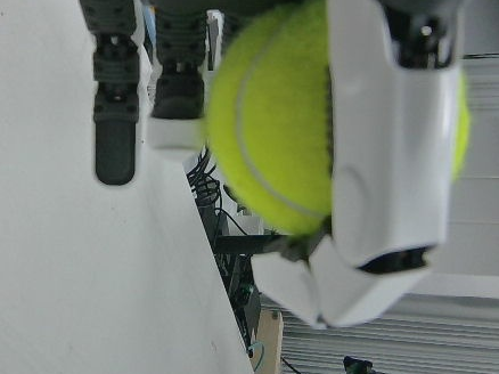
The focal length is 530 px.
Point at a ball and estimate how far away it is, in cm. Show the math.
Position in the image: (269, 106)
Endpoints: (268, 11), (268, 224)
Span in the image = 224 - 11 = 213 px
Real span ≈ 4.3 cm
Depth = focal length · real span / span in the image = 530 · 4.3 / 213 = 10.7 cm
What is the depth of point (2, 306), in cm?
39.5
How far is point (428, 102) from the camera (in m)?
0.078
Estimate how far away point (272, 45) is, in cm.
9.9
